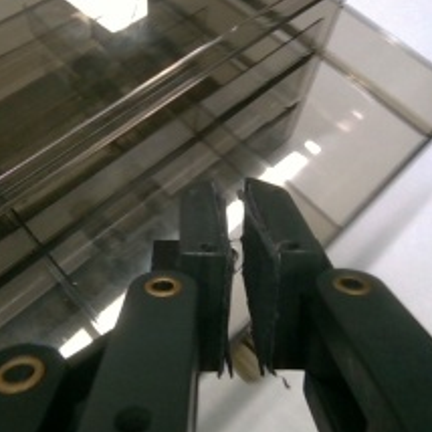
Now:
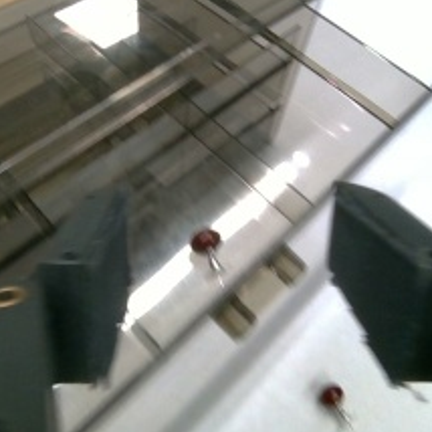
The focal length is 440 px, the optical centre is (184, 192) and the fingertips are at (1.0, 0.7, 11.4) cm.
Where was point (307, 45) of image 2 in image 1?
[330, 38]
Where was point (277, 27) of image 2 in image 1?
[298, 19]
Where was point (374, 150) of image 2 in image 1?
[409, 161]
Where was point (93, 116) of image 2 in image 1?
[95, 120]
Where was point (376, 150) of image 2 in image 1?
[411, 160]
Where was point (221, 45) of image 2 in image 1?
[237, 39]
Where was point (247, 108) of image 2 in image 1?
[264, 105]
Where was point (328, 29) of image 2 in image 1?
[352, 20]
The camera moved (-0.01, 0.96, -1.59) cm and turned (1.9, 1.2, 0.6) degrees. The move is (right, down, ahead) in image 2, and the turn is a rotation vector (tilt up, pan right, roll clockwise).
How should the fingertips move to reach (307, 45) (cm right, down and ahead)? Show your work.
In image 1: (330, 38)
Lens distortion: small
Corrected for the turn = (330, 38) rotated by (-1.9, -1.2, -0.6) degrees = (317, 54)
Disparity in x = 317 - 307 = 10 px
Pixels from centre = 317 - 184 = 133 px
Depth = (focal length × move right - pixels from centre × move ahead) / disparity = (440 × (-0.01) - 133 × (-1.59)) / 10 = (-4.4 - (-211.47)) / 10 = 207.07 / 10 = 20.7 cm
Right of the camera = (x - centre x) × depth / focal length = (307 - 184) × 20.7 / 440 = 5.8 cm
Down from the camera = (y - centre y) × depth / focal length = (45 - 192) × 20.7 / 440 = -6.9 cm
Offset = (right, down, depth) - fingertips = (5.8, -6.9, 20.7) - (1.0, 0.7, 11.4) = (4.8, -7.6, 9.3) cm
Between the fingers? no
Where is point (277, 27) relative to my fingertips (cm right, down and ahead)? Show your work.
In image 1: (298, 19)
Lens distortion: small
Corrected for the turn = (298, 19) rotated by (-1.9, -1.2, -0.6) degrees = (285, 35)
Disparity in x = 285 - 277 = 8 px, too small to triangulate
Depth ≈ 18.7 cm
Right of the camera = (x - centre x) × depth / focal length = (277 - 184) × 18.7 / 440 = 4.0 cm
Down from the camera = (y - centre y) × depth / focal length = (27 - 192) × 18.7 / 440 = -7.0 cm
Offset = (right, down, depth) - fingertips = (4.0, -7.0, 18.7) - (1.0, 0.7, 11.4) = (3.0, -7.7, 7.3) cm
Between the fingers? no
